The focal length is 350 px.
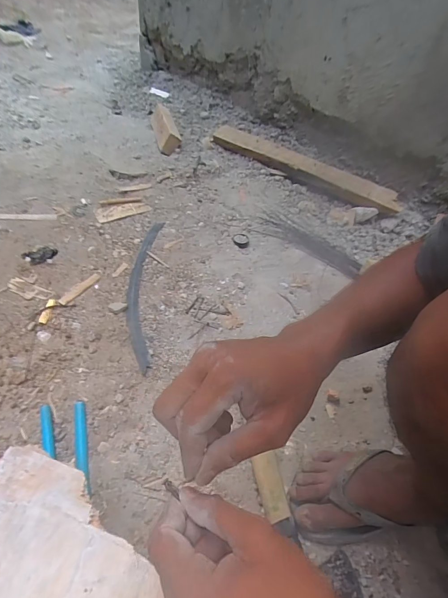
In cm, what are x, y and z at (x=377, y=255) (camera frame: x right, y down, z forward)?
(36.4, -10.2, 83.0)

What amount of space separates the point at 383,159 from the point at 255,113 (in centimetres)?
50.7

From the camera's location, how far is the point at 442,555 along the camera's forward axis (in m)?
0.429

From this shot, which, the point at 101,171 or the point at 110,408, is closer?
the point at 110,408

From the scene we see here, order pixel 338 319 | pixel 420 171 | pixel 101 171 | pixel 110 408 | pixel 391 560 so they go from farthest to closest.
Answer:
pixel 101 171 > pixel 420 171 > pixel 110 408 > pixel 391 560 > pixel 338 319

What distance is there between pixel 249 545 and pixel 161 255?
64.2cm

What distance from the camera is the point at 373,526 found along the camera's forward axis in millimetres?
417

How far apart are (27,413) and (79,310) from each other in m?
0.205

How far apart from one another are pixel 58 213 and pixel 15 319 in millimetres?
335

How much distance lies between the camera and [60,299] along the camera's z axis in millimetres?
654

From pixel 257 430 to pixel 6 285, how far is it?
0.632m

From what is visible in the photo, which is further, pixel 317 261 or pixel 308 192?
pixel 308 192

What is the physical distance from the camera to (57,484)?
34.8cm

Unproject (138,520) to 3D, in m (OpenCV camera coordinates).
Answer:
(-0.108, 0.282, 0.424)

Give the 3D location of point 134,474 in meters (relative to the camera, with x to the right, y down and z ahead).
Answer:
(-0.122, 0.241, 0.461)

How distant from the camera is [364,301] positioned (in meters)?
0.335

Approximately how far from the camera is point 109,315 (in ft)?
2.088

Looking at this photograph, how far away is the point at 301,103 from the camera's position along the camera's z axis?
1.090 m

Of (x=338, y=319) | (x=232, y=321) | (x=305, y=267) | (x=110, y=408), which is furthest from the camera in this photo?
(x=305, y=267)

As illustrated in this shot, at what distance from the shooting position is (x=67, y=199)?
89.4 cm

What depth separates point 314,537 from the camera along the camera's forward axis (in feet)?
1.367

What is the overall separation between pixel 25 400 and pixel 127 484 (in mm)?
207

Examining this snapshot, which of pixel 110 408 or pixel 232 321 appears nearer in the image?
pixel 110 408
